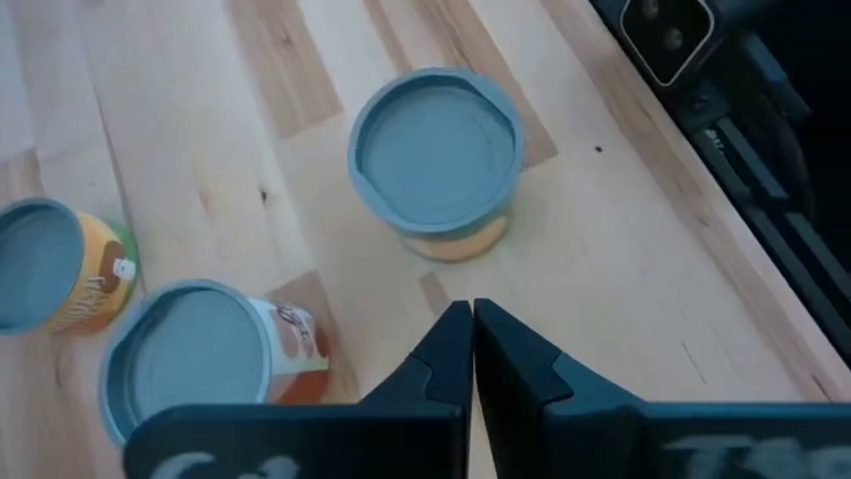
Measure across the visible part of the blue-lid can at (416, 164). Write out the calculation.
Physical span ≈ 6.2 cm
Opposite edges: (349, 164), (521, 164)
Span in pixels = 521 - 349 = 172 px
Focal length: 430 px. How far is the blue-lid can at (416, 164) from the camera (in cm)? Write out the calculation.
Depth = focal length * physical span / span in pixels = 430 * 6.2 / 172 = 15.5 cm
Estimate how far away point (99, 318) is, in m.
0.211
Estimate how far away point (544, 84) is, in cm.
21.6
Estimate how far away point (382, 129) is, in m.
0.165
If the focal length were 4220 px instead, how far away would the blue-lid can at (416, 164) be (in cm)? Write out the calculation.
Depth = focal length * physical span / span in pixels = 4220 * 6.2 / 172 = 152.1 cm
